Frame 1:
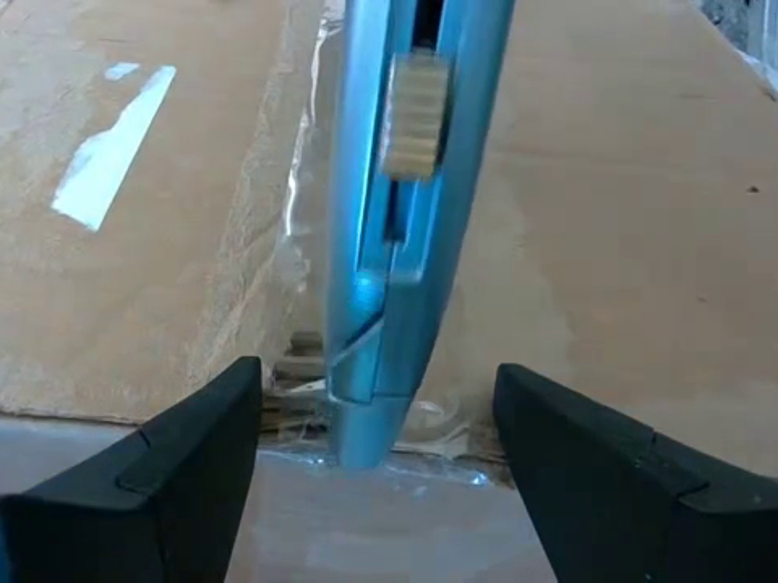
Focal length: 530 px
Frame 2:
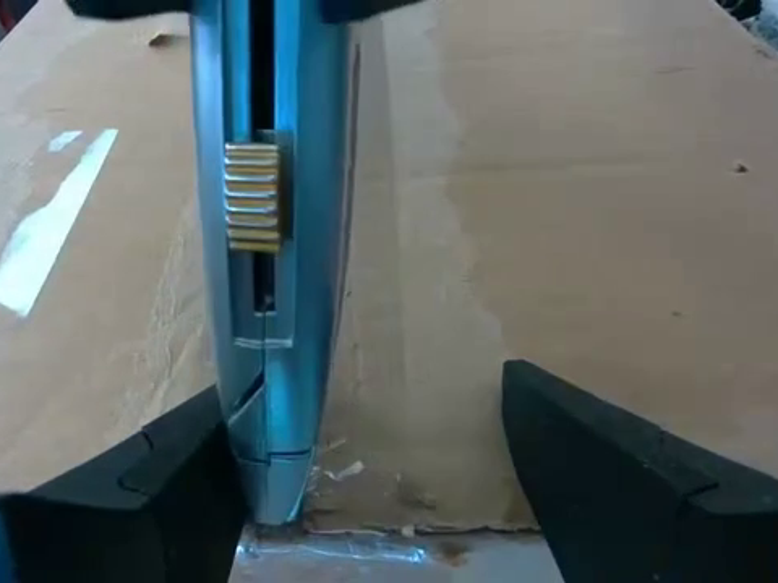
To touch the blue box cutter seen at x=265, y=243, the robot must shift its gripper 19 mm to the left, 40 mm up and 35 mm back.
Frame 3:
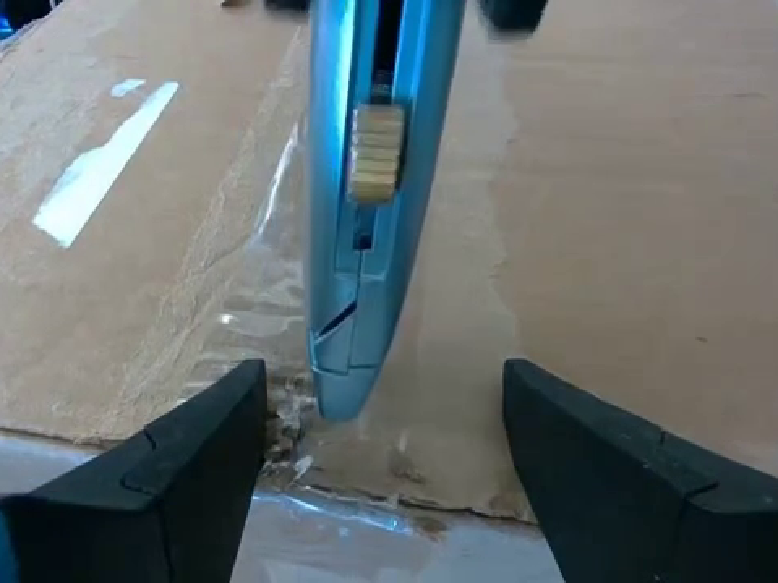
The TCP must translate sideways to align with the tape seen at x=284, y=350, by 22 mm to the left.
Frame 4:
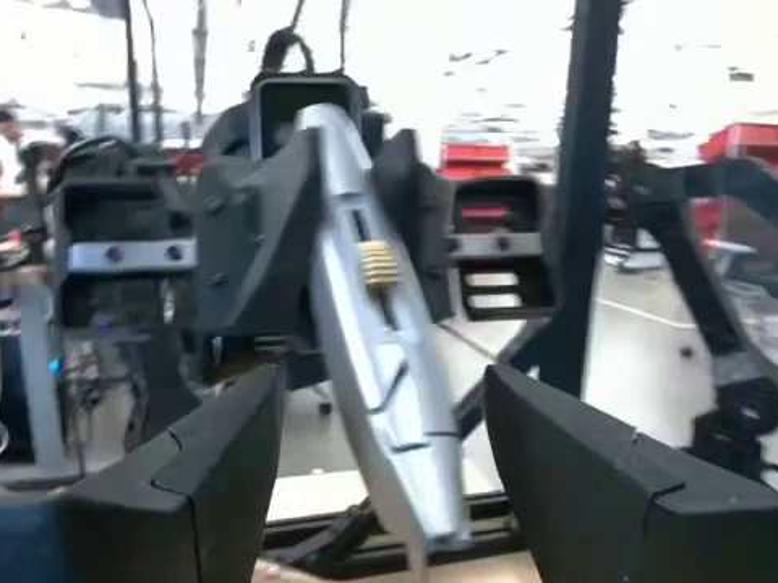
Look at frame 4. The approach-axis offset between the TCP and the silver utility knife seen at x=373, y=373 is 14 mm.
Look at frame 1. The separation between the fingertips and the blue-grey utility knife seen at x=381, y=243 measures 44 mm.
